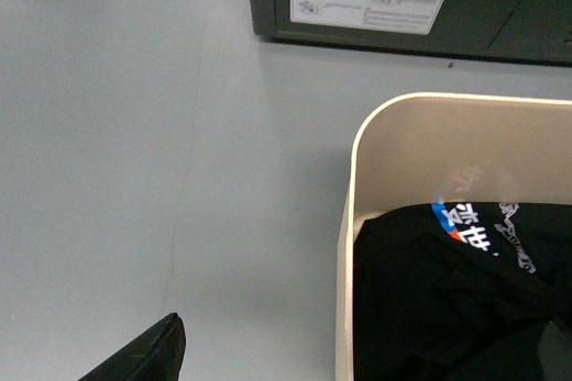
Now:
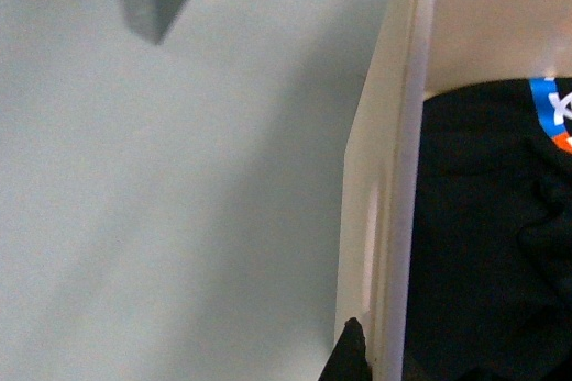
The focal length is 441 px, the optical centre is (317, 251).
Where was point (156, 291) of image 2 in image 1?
[216, 312]
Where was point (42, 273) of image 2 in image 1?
[141, 302]
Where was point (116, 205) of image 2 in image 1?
[190, 257]
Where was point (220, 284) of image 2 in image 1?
[258, 307]
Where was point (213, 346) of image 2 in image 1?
[254, 348]
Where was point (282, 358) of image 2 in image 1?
[300, 355]
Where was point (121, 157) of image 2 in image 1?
[195, 227]
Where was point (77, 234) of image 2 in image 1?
[165, 276]
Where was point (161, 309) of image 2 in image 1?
[219, 323]
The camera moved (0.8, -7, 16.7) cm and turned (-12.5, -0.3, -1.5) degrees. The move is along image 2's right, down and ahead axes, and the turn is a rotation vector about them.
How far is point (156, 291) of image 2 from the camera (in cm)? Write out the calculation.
In image 1: (216, 312)
Lens distortion: small
Without the rotation = (216, 312) rotated by (12.5, 0.3, 1.5) degrees = (219, 213)
Disparity in y = 213 - 291 = -78 px
Pixels from centre = 213 - 251 = -38 px
Depth = (focal length * move down - pixels from centre * move ahead) / disparity = (441 * (-7) - (-38) * 16.7) / (-78) = (-3087 - (-634.6)) / (-78) = -2452.4 / (-78) = 31.4 cm
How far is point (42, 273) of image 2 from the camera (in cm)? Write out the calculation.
In image 1: (141, 302)
Lens distortion: small
Without the rotation = (141, 302) rotated by (12.5, 0.3, 1.5) degrees = (144, 201)
Disparity in x = 144 - 42 = 102 px
Pixels from centre = 144 - 317 = -173 px
Depth = (focal length * move right - pixels from centre * move ahead) / disparity = (441 * 0.8 - (-173) * 16.7) / 102 = (352.8 - (-2889.1)) / 102 = 3241.9 / 102 = 31.8 cm
